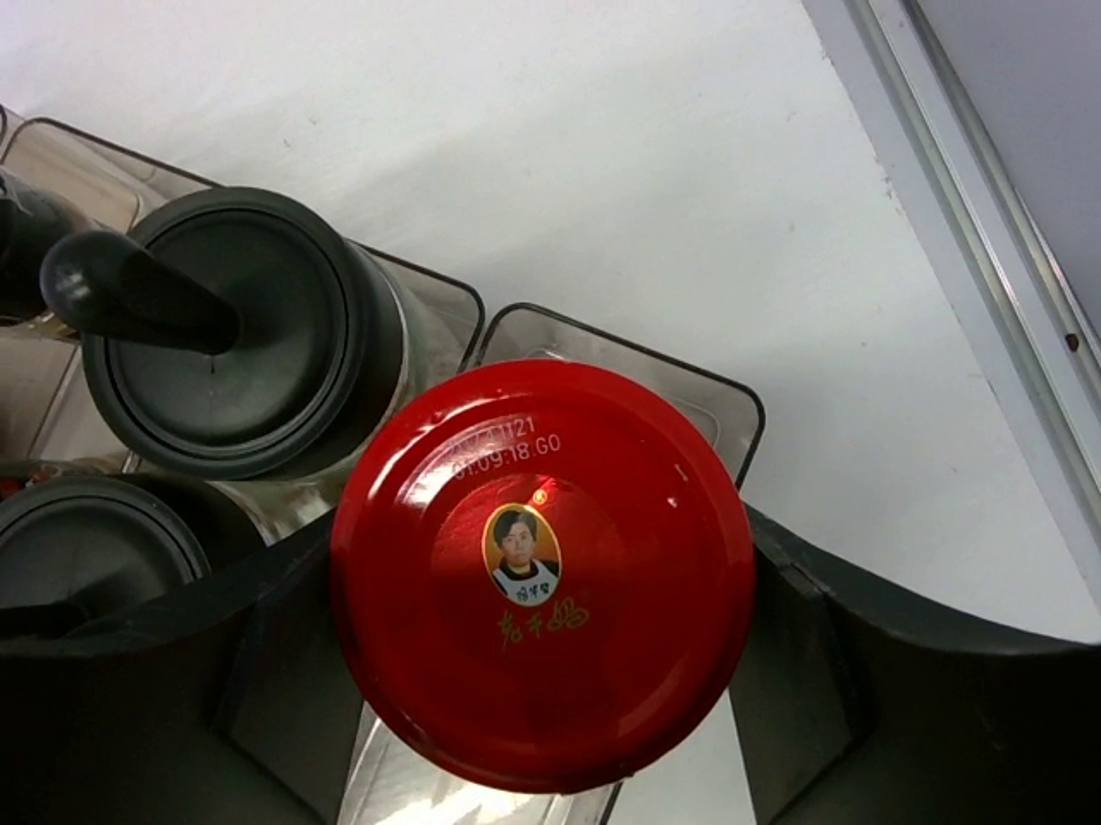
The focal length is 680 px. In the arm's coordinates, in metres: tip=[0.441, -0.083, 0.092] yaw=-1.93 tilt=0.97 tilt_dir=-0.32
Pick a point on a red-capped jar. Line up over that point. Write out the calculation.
Red-capped jar: at (544, 545)
Spot straight below the gripper: (544, 504)
Offset right in the picture ≈ 0.004 m
Offset up in the picture ≈ -0.005 m
Picture right, in the arm's axes = (cos(yaw), sin(yaw)) = (cos(-1.93), sin(-1.93)) = (-0.352, -0.936)
Picture up, in the arm's axes = (-sin(yaw), cos(yaw)) = (0.936, -0.352)
Move = offset right * picture right + offset up * picture up = 0.004 * (-0.352, -0.936) + (-0.005) * (0.936, -0.352) = (-0.006, -0.002) m
Target = tip + move = (0.441, -0.083) + (-0.006, -0.002) = (0.435, -0.085) m
Distance to move = sqrt((-0.006)^2 + (-0.002)^2) = 0.006 m
Lined up before the move (within 0.02 m)? 0.006 < 0.02, so yes
